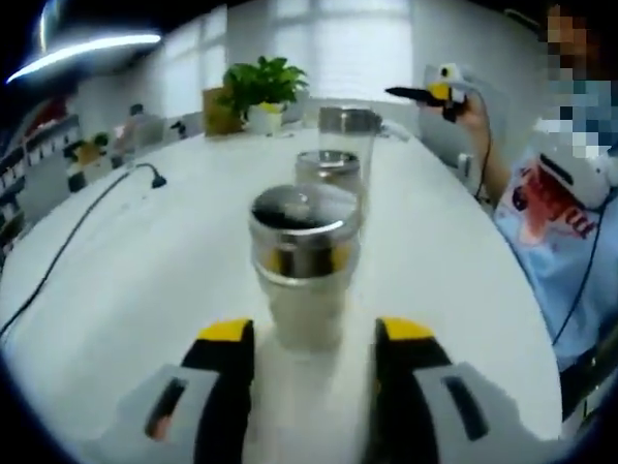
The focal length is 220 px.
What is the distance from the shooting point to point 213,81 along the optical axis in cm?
237.0

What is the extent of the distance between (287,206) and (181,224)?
221mm

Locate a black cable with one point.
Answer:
(72, 235)

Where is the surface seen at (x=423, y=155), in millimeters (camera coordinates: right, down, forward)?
(329, -220, 534)

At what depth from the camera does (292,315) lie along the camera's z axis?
3.71 inches

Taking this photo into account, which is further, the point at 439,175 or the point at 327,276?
the point at 439,175

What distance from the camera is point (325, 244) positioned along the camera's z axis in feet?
0.241

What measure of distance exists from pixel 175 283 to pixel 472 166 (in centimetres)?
153.8

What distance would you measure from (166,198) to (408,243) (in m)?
0.370

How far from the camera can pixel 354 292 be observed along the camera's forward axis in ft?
0.506

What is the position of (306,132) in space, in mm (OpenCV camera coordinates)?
(-13, -411, 830)

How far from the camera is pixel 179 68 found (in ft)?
7.718

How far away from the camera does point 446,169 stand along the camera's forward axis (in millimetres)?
428

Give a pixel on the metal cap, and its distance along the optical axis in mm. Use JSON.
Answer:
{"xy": [305, 228], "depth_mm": 71}

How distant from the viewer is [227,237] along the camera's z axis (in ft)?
0.713

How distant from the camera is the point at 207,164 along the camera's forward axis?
47.6cm

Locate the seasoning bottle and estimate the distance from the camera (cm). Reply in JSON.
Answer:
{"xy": [303, 275], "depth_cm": 7.9}

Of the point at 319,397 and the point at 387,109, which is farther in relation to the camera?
the point at 387,109

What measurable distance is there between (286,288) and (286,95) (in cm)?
99.6

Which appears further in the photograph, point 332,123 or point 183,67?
point 183,67

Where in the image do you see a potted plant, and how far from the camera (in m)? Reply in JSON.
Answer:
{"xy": [260, 89], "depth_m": 0.760}
